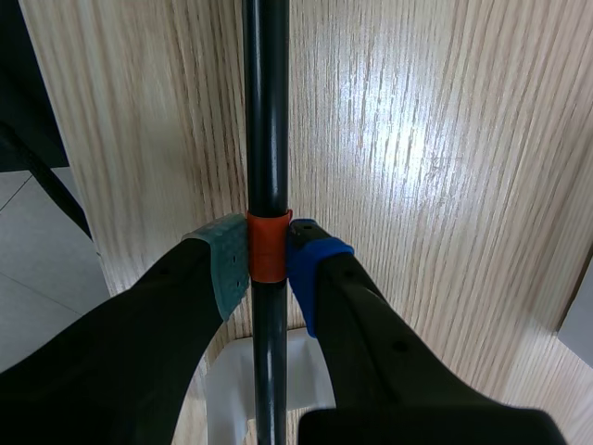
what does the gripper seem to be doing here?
gripping a black rod at its orange-red band

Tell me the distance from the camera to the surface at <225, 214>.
Approx. 13.0 centimetres

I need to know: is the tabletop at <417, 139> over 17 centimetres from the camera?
No

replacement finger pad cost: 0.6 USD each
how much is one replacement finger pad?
0.6 USD

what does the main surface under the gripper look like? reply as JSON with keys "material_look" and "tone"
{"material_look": "wood grain", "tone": "light"}

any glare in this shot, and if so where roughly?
Yes, there's a bright glare patch on the surface in the upper right.

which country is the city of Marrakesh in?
Morocco

